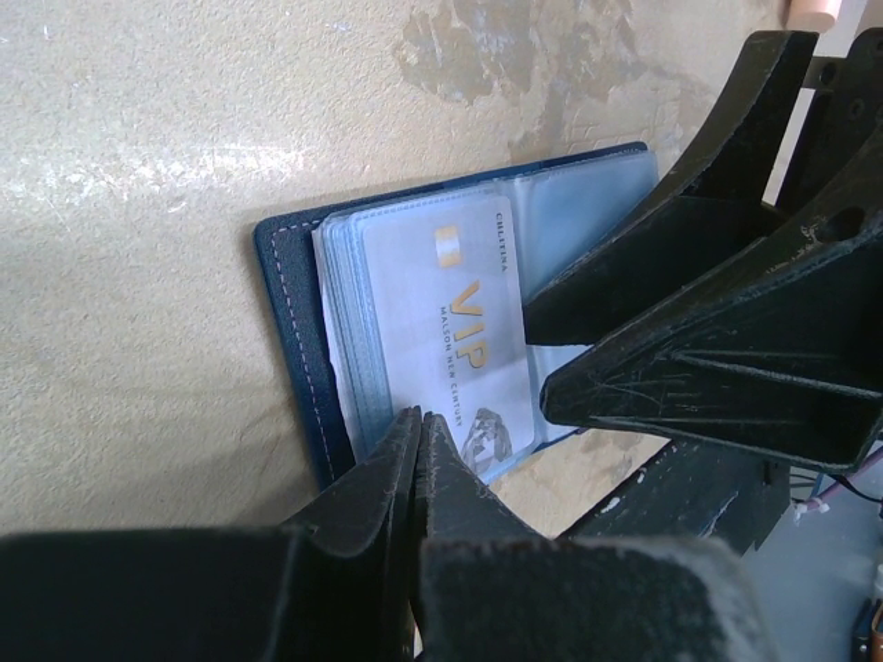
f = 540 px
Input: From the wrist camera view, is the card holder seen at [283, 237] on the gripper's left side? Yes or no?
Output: yes
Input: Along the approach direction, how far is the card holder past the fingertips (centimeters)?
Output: 2.2 cm
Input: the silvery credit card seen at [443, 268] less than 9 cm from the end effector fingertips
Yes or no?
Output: yes
